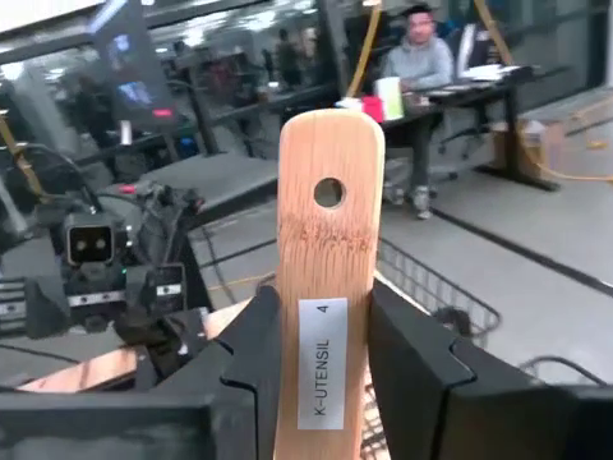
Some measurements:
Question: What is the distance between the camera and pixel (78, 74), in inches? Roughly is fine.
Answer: around 118 inches

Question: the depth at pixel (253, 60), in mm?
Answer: around 3552 millimetres

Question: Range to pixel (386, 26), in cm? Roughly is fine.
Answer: around 347 centimetres

